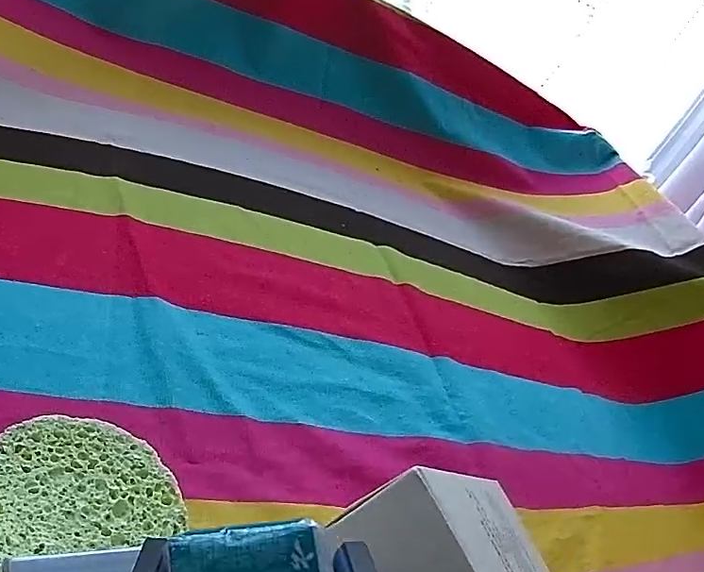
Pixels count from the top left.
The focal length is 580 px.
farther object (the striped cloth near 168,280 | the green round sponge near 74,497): The striped cloth.
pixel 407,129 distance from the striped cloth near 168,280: 15.3 inches.
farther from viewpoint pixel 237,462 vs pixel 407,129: Pixel 407,129.
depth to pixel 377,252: 16.9 inches.
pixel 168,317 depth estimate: 10.5 inches.
